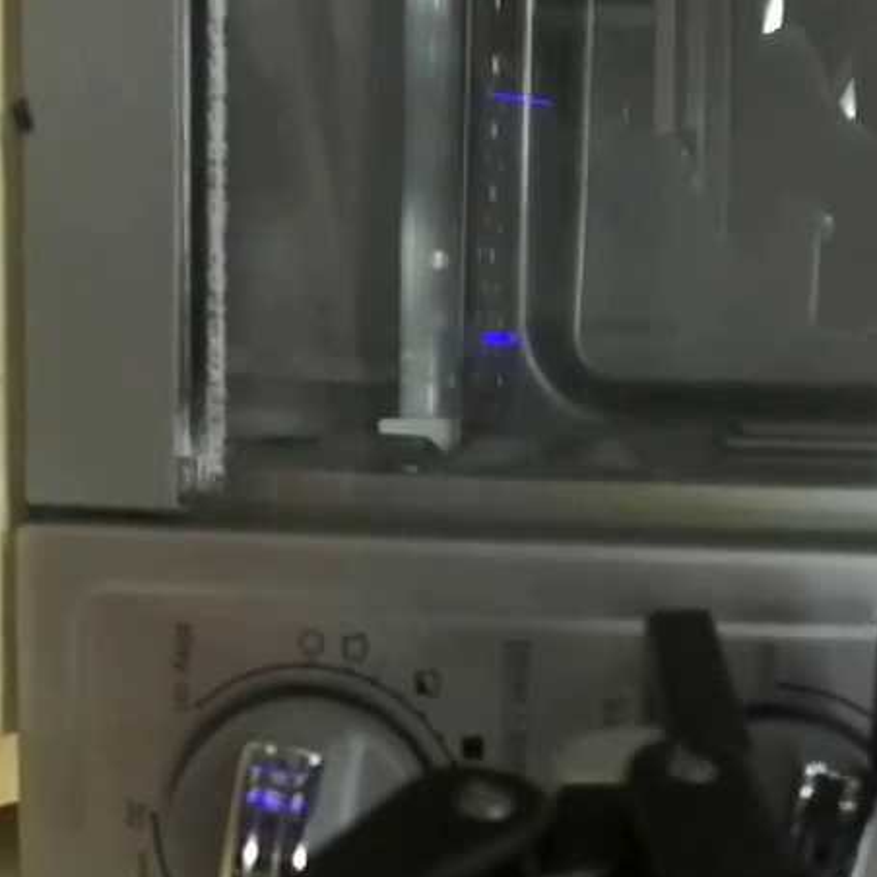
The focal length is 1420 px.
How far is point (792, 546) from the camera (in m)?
0.180
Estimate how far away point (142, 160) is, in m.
0.181
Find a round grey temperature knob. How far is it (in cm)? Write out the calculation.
Position in the image: (301, 757)
Edges: (165, 868), (367, 709)
Apparent span = sqrt((367 - 165)**2 + (868 - 709)**2) = 257 px
True span ~ 3.4 cm
Depth = focal length * true span / apparent span = 1420 * 3.4 / 257 = 18.8 cm
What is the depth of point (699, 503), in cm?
18.2
